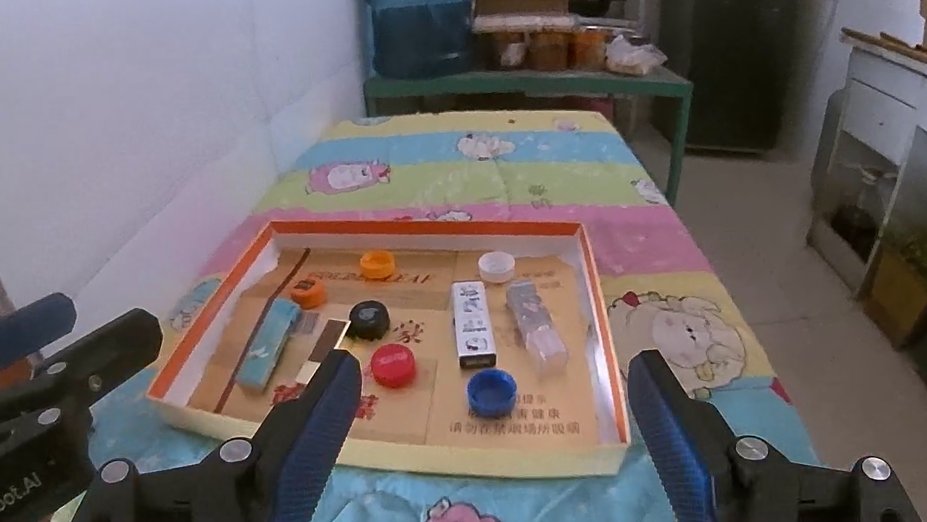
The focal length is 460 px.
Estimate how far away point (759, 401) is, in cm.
26.1
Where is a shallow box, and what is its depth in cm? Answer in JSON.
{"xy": [568, 309], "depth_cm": 34.5}
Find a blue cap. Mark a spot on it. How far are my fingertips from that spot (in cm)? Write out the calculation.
Where the fingertips would meet: pixel (502, 361), depth ≈ 12.9 cm
Blue cap: pixel (491, 390), depth ≈ 27.5 cm
Forward = object depth − fingertip depth = 27.5 − 12.9 = 14.6 cm
Right of the fingertips ≈ -0.5 cm
Down from the fingertips ≈ 6.0 cm
Total distance = √(forward² + right² + down²) = √(14.6² + (-0.5)² + 6.0²) = 15.8 cm
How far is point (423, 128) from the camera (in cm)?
73.4
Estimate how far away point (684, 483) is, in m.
0.076
